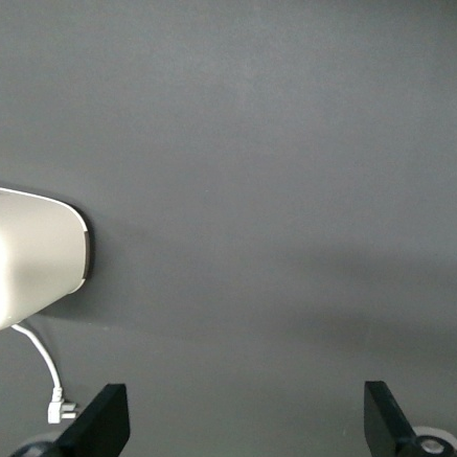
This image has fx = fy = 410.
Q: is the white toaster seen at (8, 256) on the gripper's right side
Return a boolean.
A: false
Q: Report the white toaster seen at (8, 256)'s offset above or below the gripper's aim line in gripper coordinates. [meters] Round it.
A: up: 0.04 m
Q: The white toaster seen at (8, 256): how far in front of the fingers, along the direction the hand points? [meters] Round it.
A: 0.25 m
